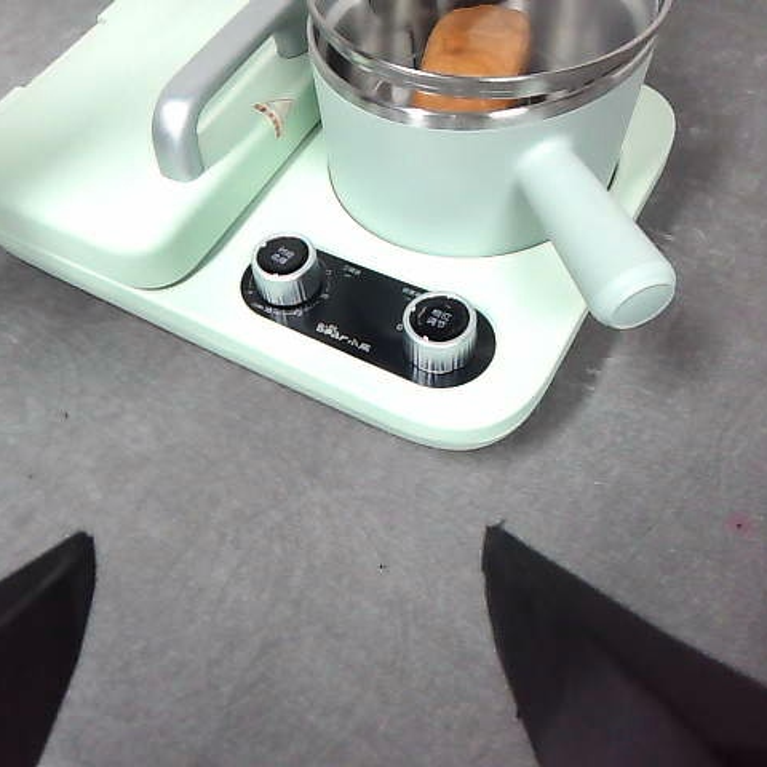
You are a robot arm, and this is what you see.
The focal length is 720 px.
- With depth held fixed, what translation aligns the gripper with the small mint-green steamer @ (449,178) (centimetres)? Round it. Leave out the unit. Positive means left and up.
= (-7, +4)
- Lateral offset, tool tip to the orange-brown potato @ (473,35) (centimetres)? Round it. Leave out the unit. Use signs: + is left.
= -8
- How far up or down in the gripper frame must the TCP shift to be aligned with the orange-brown potato @ (473,35) (centimetres)? Round it. Leave out the unit. Count up as positive.
= +10
- After going 32 cm forward, am I still short of the small mint-green steamer @ (449,178)? Reply YES or NO.
= NO
